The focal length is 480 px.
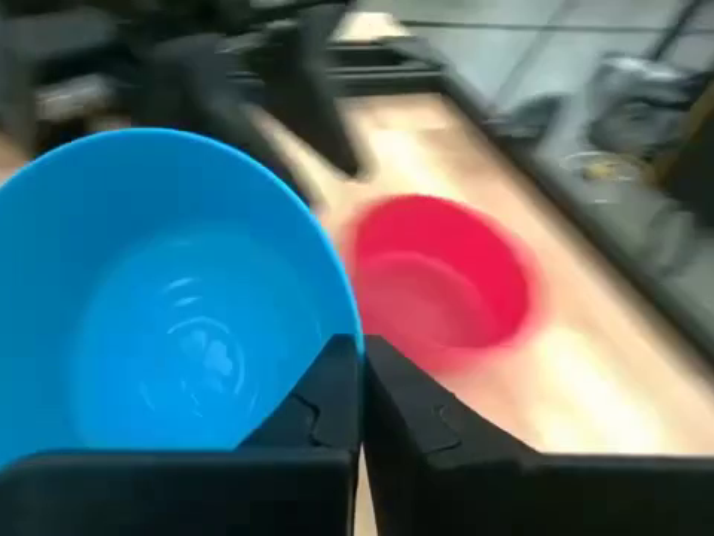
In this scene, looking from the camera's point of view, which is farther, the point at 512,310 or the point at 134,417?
the point at 512,310

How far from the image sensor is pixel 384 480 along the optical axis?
0.249 feet

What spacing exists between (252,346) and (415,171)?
0.33m

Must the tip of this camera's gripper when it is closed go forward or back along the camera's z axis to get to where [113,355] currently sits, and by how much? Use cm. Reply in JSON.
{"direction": "forward", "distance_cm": 2.5}

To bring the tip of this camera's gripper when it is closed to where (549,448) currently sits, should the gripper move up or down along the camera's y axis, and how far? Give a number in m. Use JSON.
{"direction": "down", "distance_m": 0.084}

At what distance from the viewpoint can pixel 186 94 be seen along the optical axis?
0.17 metres

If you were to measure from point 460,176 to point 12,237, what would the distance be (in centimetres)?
38.5

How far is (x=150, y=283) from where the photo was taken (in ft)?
0.45

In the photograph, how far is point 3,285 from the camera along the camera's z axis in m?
0.11

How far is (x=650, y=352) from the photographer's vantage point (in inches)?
14.18

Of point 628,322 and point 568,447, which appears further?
point 628,322

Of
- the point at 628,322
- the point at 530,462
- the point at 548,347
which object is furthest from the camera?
the point at 628,322

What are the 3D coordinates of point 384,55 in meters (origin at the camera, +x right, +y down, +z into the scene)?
(0.029, -0.234, 0.537)

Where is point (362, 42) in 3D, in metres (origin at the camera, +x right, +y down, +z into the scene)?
(0.005, -0.252, 0.541)

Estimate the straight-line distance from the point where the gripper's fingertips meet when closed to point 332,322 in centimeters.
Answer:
1.2

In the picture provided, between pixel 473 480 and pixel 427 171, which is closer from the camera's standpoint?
pixel 473 480

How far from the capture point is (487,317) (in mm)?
319

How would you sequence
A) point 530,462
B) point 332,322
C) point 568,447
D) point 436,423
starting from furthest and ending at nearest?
point 568,447 > point 332,322 > point 436,423 > point 530,462

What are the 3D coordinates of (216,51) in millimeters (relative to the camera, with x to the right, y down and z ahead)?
(-53, -81, 176)

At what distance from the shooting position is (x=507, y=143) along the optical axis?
0.48 meters

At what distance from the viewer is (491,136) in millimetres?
487

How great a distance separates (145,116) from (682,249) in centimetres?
241.7

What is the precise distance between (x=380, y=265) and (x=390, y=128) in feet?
0.60

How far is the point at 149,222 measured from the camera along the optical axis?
0.426ft

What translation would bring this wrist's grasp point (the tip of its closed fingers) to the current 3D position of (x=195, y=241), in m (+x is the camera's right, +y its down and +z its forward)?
(-0.047, -0.027, 0.025)

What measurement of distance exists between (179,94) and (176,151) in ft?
0.26

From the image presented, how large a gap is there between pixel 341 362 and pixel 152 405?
0.08 m
